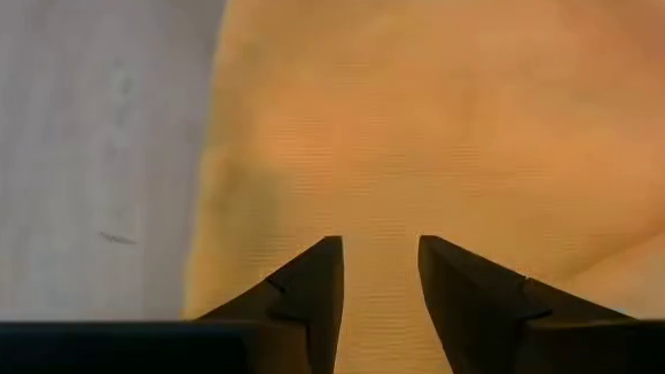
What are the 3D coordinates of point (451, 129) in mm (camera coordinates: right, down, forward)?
(52, -25, 162)

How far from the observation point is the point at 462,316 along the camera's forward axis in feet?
0.249

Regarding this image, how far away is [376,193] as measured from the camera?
0.147 meters

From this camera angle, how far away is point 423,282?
0.324 ft

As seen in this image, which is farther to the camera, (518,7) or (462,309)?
(518,7)

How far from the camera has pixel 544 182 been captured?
0.532ft

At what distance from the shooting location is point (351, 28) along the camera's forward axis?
17.3cm

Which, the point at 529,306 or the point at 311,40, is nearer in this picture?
the point at 529,306

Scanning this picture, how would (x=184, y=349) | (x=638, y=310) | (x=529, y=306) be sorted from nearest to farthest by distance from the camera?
(x=184, y=349)
(x=529, y=306)
(x=638, y=310)

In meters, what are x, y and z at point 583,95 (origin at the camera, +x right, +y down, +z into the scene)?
(0.114, -0.041, 0.166)

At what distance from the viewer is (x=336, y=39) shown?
6.74 inches

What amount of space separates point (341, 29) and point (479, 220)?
10.6 centimetres

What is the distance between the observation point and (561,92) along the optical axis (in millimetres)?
166

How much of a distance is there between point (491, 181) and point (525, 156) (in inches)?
0.74

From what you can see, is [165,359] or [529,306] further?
[529,306]

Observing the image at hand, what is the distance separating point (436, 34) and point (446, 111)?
1.54 inches

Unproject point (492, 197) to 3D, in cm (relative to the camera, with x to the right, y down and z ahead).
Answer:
(6.6, 0.4, 15.3)

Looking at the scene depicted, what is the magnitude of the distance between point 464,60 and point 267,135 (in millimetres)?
96

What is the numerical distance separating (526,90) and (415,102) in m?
0.051

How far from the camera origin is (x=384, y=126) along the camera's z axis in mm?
160

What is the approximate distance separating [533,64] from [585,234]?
7.9cm

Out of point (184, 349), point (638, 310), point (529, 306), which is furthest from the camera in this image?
point (638, 310)

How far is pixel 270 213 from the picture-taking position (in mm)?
147
